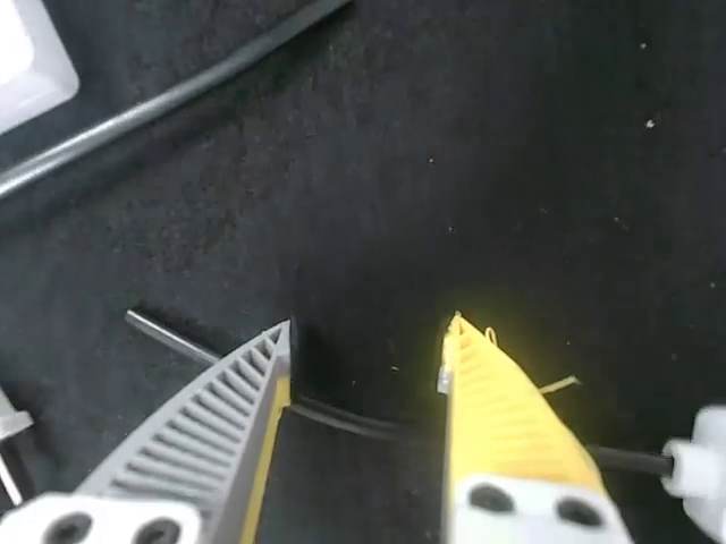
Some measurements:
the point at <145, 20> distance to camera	12 cm.
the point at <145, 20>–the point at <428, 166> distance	7 cm.
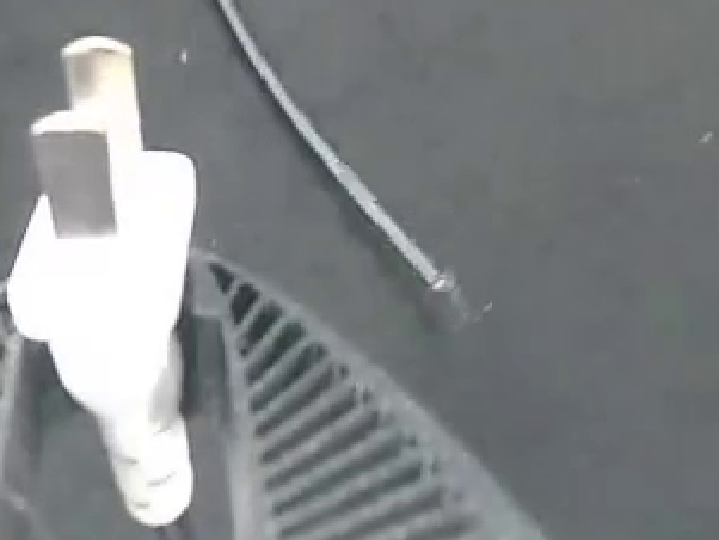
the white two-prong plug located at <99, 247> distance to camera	11 cm.
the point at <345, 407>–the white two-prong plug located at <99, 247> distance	3 cm.
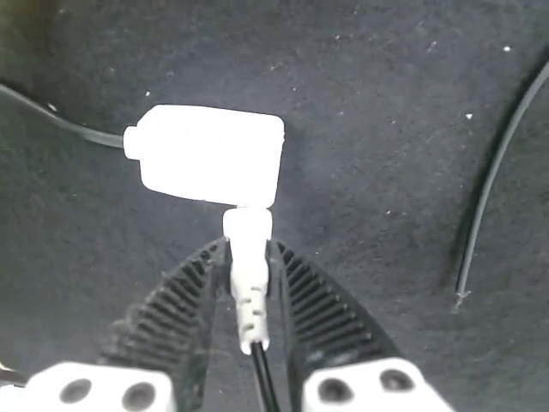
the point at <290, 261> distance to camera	12 cm.
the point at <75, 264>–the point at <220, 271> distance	10 cm.
